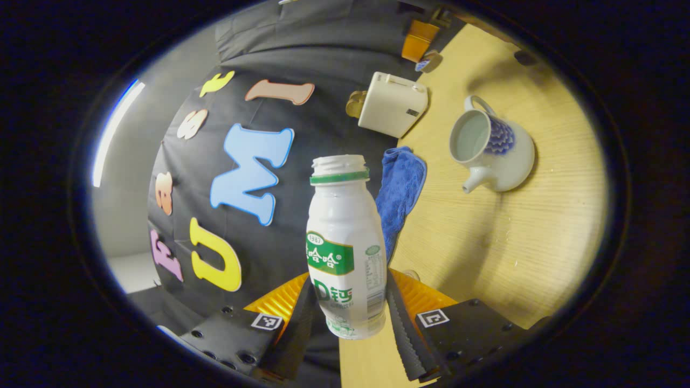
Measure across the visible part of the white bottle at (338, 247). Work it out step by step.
Real span ≈ 5.2 cm
Edges: (306, 250), (384, 244)
Apparent span = sqrt((384 - 306)^2 + (250 - 244)^2) = 78 px
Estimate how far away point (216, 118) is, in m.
0.566
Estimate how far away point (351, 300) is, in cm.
10.1
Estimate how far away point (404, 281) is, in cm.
11.6
